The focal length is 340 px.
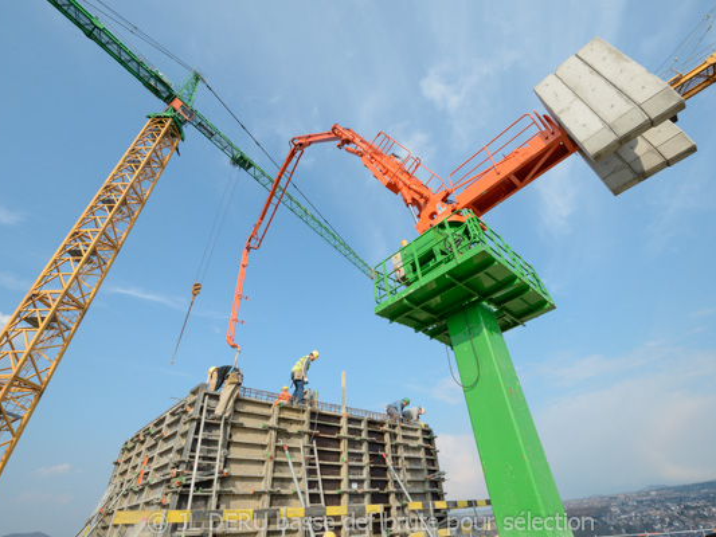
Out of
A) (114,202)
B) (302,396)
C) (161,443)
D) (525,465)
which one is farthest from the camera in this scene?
(114,202)

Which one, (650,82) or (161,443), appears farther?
(161,443)

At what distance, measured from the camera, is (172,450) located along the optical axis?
10039 mm

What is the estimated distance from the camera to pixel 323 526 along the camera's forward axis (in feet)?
33.0

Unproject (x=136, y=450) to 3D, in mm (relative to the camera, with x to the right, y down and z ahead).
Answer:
(-8289, 6854, 13216)

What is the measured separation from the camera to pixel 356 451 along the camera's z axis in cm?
1235

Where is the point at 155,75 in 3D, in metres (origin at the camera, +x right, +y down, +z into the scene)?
(-16.94, -16.22, 29.48)

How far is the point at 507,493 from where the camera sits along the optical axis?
20.9 feet

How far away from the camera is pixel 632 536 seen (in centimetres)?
1011

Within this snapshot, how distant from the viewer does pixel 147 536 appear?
8.28 m

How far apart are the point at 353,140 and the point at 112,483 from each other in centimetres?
1830

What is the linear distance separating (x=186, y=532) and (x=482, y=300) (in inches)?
357

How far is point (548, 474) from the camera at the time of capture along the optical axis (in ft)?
22.2

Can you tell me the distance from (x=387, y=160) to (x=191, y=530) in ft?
44.2

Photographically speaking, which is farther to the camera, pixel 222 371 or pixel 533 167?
pixel 222 371

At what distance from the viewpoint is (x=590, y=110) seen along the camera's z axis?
308 inches

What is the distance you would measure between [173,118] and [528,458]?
1367 inches

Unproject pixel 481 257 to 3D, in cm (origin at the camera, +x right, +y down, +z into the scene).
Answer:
(273, -25, 739)

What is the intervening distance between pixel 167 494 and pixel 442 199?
1138 cm

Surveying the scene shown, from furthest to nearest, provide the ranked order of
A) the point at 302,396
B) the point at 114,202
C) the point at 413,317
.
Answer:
the point at 114,202 > the point at 302,396 > the point at 413,317

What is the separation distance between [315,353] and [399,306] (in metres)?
7.30

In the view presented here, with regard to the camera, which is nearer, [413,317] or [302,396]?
[413,317]

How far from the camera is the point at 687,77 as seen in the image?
72.0 feet
